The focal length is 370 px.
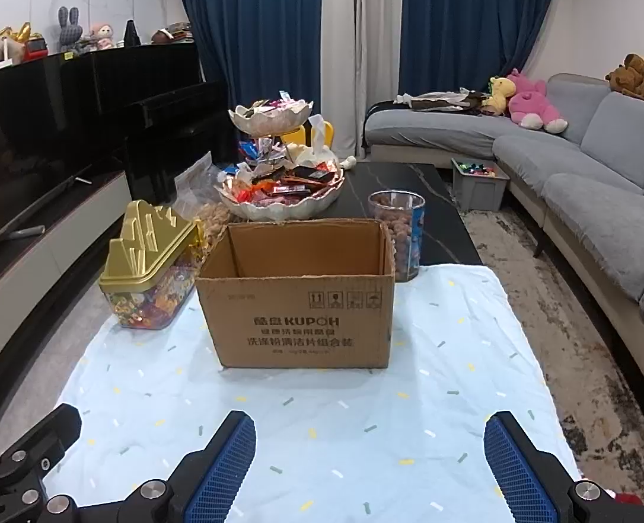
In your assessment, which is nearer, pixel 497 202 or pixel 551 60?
pixel 497 202

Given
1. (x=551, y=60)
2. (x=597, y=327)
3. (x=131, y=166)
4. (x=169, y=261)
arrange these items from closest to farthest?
(x=169, y=261), (x=597, y=327), (x=131, y=166), (x=551, y=60)

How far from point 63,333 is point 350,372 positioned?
1392mm

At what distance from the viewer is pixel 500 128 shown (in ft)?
6.280

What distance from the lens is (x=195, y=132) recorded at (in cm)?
208.9

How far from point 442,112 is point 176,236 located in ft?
6.568

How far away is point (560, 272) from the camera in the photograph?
52.00 inches

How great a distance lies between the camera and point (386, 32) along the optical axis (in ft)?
7.834

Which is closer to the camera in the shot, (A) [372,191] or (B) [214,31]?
(A) [372,191]

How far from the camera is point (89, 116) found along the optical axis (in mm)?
1634

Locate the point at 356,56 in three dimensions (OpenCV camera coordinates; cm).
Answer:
(20.2, -155.8, 244.3)

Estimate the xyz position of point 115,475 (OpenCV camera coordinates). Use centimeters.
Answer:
(-27.0, 24.8, 34.4)

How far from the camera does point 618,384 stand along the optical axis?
799mm

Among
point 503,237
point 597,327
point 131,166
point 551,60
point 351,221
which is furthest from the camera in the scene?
point 551,60

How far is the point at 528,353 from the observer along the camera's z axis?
464 millimetres

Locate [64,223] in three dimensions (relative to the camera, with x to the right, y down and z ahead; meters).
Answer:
(-1.122, -0.207, 1.300)

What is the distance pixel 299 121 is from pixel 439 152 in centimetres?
144.4

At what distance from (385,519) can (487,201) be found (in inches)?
72.01

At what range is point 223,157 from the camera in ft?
9.056

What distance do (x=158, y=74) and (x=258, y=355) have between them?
8.226 feet

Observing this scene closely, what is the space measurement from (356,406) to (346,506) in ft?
0.438

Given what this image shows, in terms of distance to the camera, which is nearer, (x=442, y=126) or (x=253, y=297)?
(x=253, y=297)

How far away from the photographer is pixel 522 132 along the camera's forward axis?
1.863 meters
